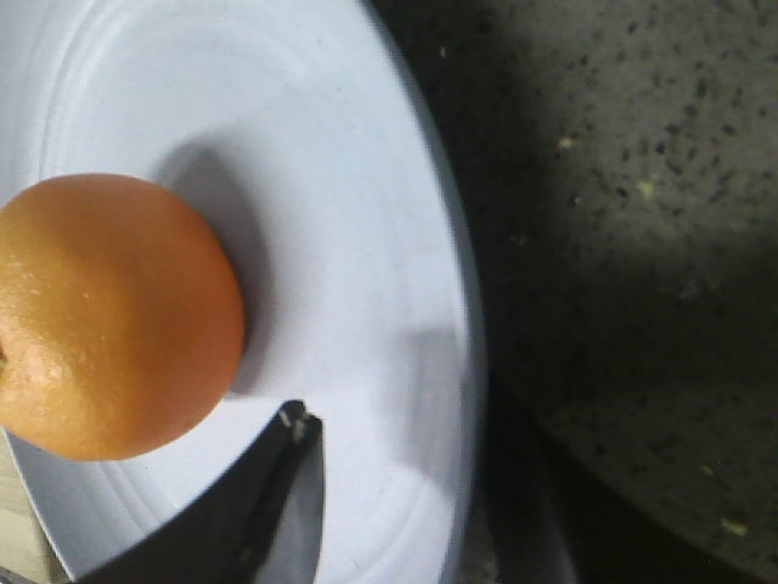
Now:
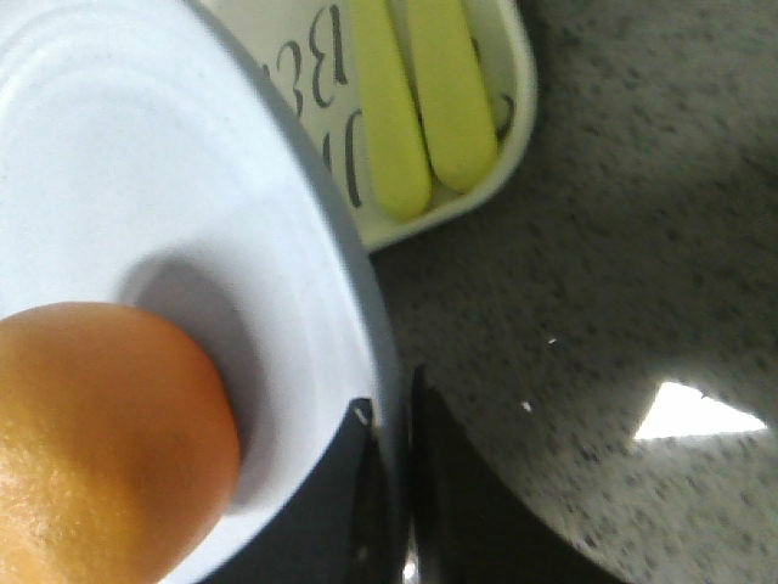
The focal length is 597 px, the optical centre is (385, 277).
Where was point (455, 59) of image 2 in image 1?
out of view
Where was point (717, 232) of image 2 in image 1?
out of view
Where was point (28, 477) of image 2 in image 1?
out of view
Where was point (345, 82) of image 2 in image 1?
out of view
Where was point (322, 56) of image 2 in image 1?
out of view
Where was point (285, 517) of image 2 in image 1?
on the gripper
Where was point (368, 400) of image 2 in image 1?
on the gripper
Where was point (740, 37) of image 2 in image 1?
out of view
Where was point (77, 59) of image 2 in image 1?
out of view
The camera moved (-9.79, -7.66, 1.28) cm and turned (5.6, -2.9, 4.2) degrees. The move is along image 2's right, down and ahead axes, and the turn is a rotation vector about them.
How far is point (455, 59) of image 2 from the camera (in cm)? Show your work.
In image 1: out of view, so can't triangulate
Depth ≈ 17.2 cm
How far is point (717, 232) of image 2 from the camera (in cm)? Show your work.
In image 1: out of view, so can't triangulate
Depth ≈ 14.2 cm
